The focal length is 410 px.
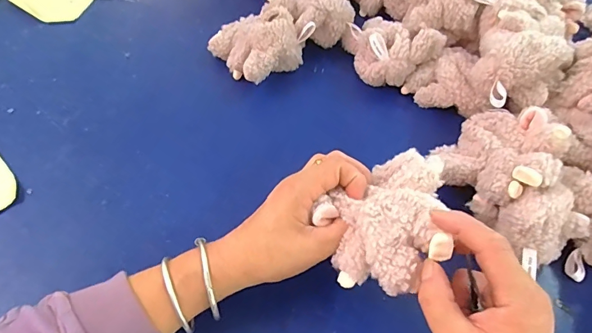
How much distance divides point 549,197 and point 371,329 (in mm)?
190

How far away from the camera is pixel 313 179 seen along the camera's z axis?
12.64 inches

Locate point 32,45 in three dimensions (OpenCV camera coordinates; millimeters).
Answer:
(-374, -171, 582)

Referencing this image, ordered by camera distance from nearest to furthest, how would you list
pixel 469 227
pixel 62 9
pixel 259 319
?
pixel 469 227 → pixel 259 319 → pixel 62 9

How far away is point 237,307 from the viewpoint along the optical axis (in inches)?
13.62

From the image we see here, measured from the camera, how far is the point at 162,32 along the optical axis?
1.990 feet

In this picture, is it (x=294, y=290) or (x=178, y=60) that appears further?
(x=178, y=60)

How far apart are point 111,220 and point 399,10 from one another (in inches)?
18.61

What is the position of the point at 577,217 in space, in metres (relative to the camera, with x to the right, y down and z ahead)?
(0.244, 0.044, 0.355)

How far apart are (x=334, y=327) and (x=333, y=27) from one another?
1.248 ft

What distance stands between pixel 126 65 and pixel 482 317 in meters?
0.515

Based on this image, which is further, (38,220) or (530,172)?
(38,220)

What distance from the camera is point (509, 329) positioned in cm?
24.3

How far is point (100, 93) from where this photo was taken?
537 millimetres

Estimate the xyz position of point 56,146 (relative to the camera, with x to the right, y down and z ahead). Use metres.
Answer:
(-0.277, -0.023, 0.474)

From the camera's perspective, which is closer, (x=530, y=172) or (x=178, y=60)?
(x=530, y=172)

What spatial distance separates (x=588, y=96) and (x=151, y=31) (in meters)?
0.566

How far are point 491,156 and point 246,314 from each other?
0.276 m

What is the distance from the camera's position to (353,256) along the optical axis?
310 mm

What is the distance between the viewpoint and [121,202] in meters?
0.430

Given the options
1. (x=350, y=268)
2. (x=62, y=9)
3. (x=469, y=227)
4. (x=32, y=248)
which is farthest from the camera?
(x=62, y=9)

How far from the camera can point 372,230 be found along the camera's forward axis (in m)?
0.304

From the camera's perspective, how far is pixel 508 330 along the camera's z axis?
0.244 metres
